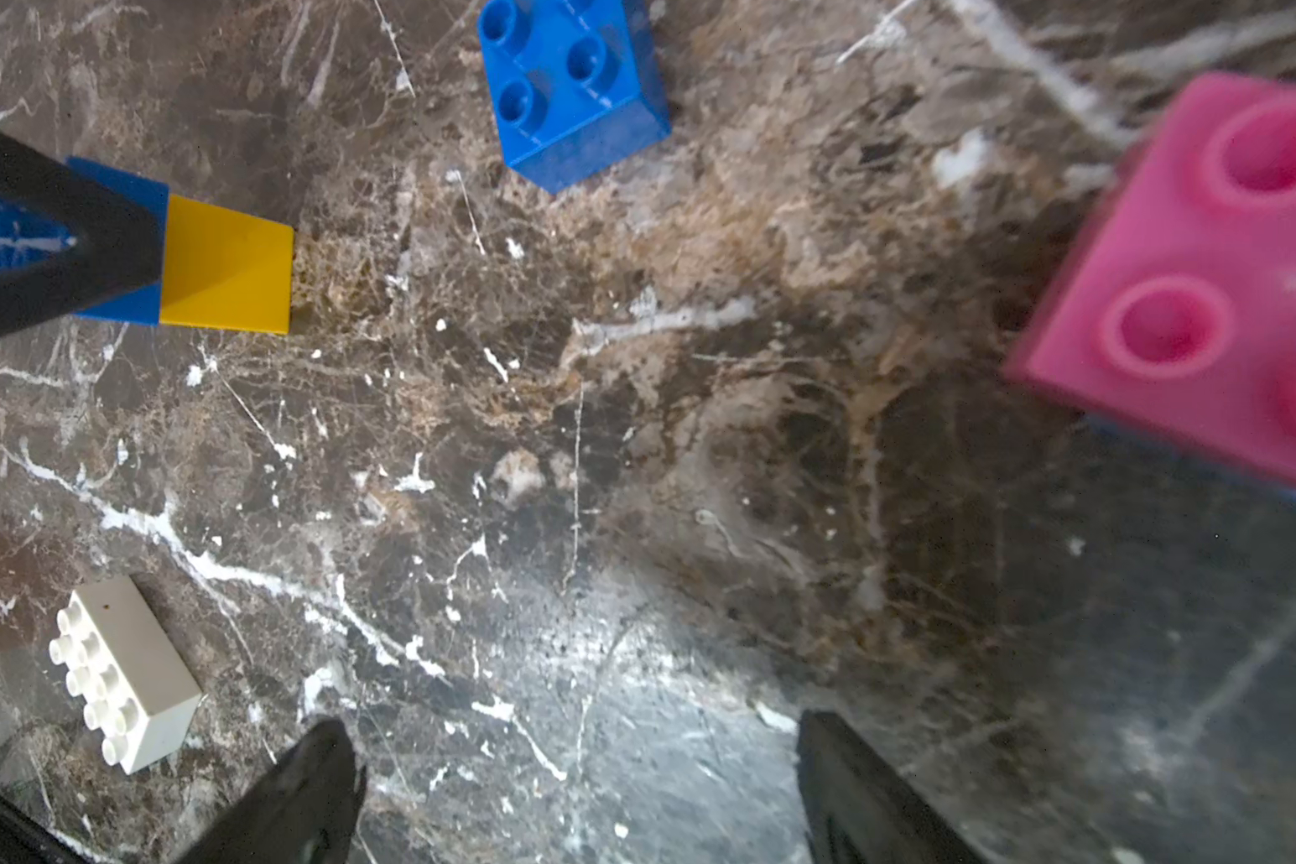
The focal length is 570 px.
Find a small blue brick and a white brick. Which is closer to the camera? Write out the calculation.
Small blue brick: at (573, 57), depth ≈ 10.6 cm
White brick: at (125, 674), depth ≈ 21.1 cm
Compare the depths: 10.6 < 21.1
Closer to the camera: small blue brick
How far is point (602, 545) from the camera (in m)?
0.135
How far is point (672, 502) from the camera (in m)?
0.126
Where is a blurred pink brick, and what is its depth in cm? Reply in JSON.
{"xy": [1239, 289], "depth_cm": 5.5}
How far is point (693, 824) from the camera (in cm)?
12.8
